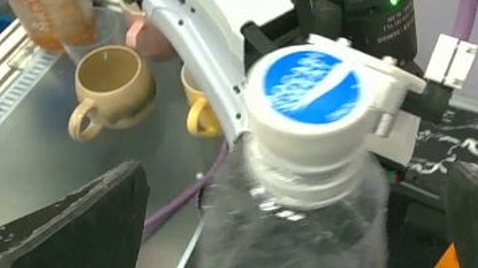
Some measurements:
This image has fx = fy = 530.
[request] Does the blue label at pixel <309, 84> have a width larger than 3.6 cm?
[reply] No
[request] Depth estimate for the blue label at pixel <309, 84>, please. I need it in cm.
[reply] The blue label at pixel <309, 84> is at a depth of 12.0 cm.
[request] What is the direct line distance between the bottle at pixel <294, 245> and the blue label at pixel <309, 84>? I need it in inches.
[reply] The vector from the bottle at pixel <294, 245> to the blue label at pixel <309, 84> has a length of 2.1 in.
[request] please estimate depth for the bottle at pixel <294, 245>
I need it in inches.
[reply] The range from the camera to the bottle at pixel <294, 245> is 5.8 in.
